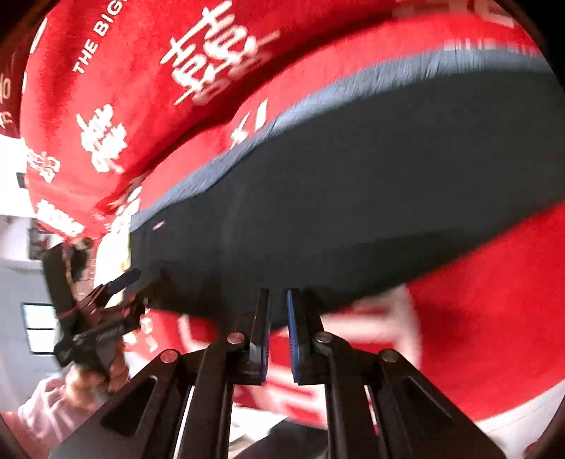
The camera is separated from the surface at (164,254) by 0.275 m.
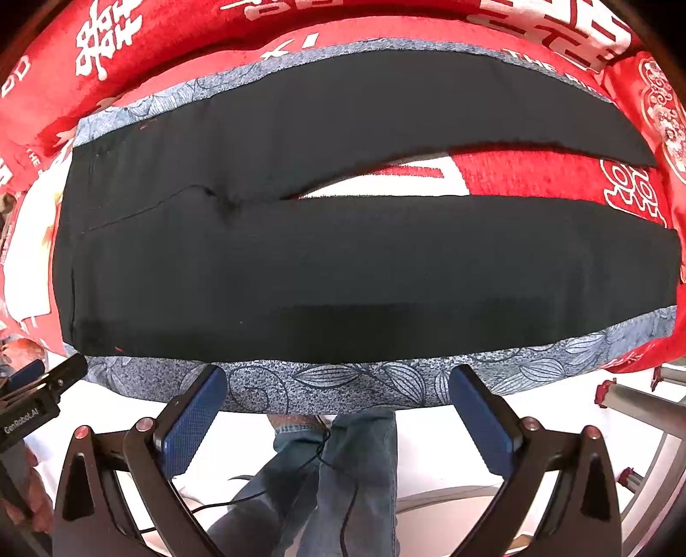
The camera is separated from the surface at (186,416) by 0.075 m.
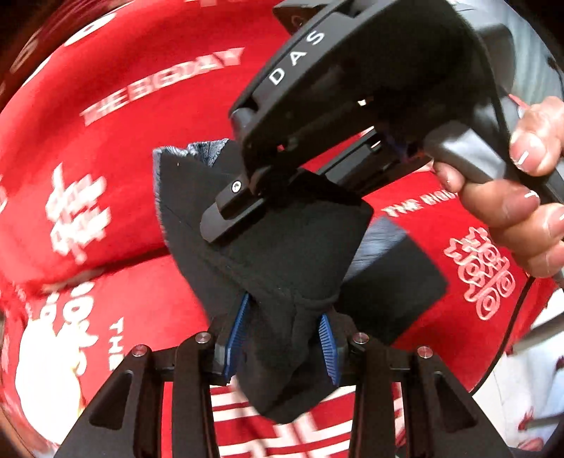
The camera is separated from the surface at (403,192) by 0.444 m.
